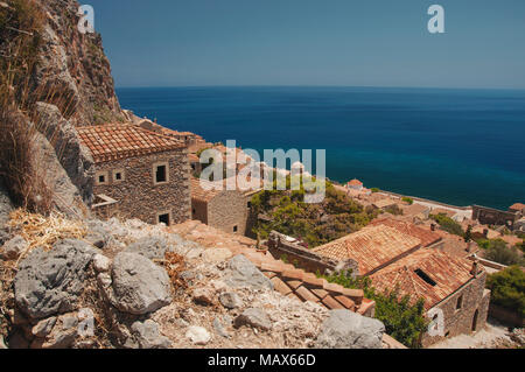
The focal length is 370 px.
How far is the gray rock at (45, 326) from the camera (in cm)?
391.4
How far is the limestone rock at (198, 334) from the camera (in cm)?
406.6
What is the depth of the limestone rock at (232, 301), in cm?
446.1
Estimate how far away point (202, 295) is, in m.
4.43
